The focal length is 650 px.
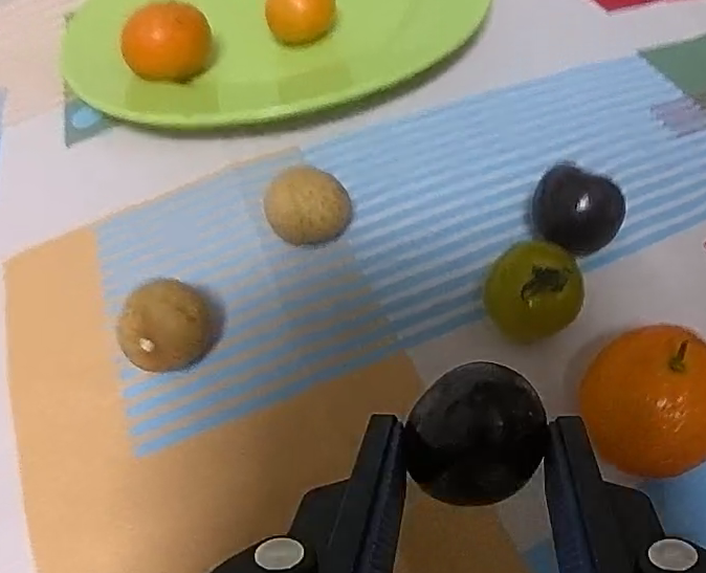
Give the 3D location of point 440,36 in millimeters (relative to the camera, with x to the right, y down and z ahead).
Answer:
(35, -108, 261)

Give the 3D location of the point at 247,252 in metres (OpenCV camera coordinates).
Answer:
(-0.036, -0.011, 0.216)

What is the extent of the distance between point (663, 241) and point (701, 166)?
0.05 m

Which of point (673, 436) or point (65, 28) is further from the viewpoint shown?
point (65, 28)

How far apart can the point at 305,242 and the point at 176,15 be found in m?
0.13

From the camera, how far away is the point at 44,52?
1.058 feet

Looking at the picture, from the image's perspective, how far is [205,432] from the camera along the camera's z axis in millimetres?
178

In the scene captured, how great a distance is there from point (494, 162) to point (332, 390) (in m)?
0.11

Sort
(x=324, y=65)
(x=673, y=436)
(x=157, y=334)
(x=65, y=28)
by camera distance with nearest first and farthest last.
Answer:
(x=673, y=436), (x=157, y=334), (x=324, y=65), (x=65, y=28)

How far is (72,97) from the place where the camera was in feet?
0.95

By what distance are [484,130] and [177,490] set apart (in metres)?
0.17

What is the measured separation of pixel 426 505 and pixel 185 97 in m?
0.18

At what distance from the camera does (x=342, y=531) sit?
90mm

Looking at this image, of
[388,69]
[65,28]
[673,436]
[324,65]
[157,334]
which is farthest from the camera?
[65,28]

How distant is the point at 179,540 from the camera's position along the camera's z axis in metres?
0.16

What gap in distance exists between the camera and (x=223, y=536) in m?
0.16

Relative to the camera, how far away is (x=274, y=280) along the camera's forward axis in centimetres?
20.8

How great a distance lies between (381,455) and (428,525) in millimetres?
59

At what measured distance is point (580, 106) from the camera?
0.25 metres

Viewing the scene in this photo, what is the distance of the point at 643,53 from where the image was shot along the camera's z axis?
0.27 metres

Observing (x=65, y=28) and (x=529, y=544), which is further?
(x=65, y=28)

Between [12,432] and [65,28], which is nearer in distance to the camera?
[12,432]

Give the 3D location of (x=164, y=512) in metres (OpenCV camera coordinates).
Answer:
(-0.053, 0.061, 0.164)
